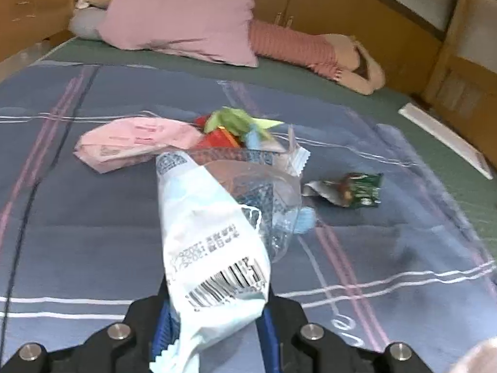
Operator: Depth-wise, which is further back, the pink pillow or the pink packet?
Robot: The pink pillow.
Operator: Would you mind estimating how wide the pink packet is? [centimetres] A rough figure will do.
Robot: 5 cm.
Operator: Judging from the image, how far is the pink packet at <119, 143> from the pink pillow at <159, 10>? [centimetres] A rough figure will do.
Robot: 67 cm.
